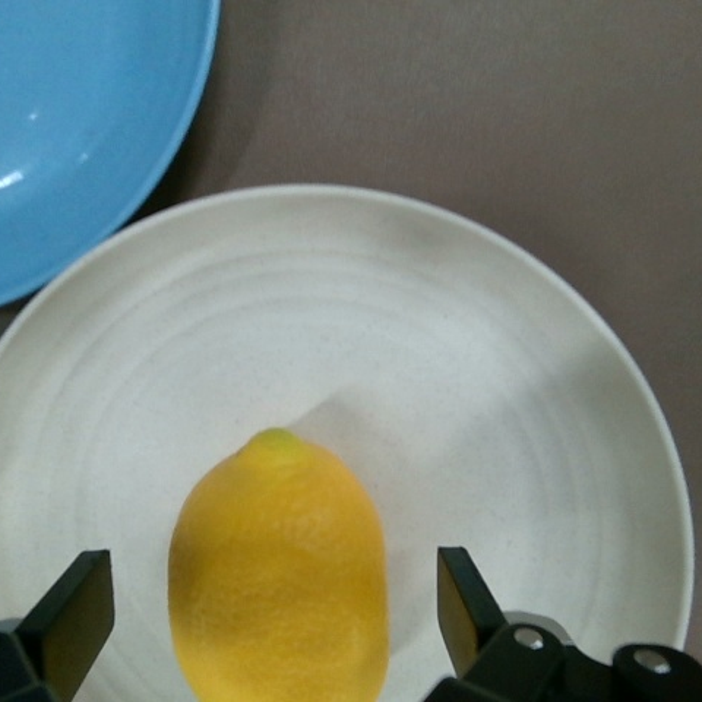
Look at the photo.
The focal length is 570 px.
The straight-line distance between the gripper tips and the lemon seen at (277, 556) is 0.022 metres.
